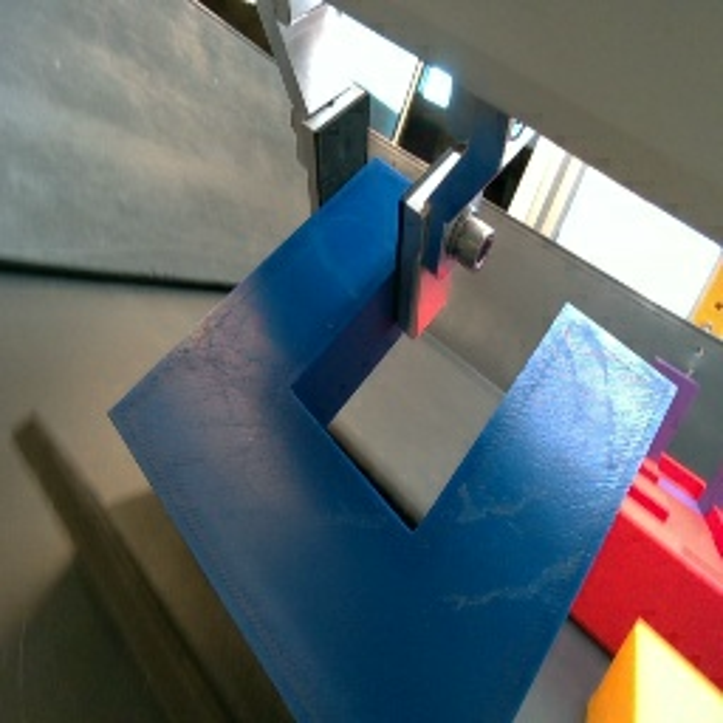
Is the spot at [667, 574] in excess of 100mm from the lens? Return a boolean. Answer: true
Taking the spot at [100, 665] as the closer one, how much farther is the spot at [470, 292]? A rough figure will do. Use a full sentence. Answer: The distance from the camera to the spot at [470, 292] minus the distance to the spot at [100, 665] comes out to 449mm.
Depth comparison between the spot at [159, 326] and the spot at [357, 526]: which is farther? Use a full sentence. Answer: Ranking the spot at [159, 326] and the spot at [357, 526] by depth, the farther comes out as the spot at [159, 326].
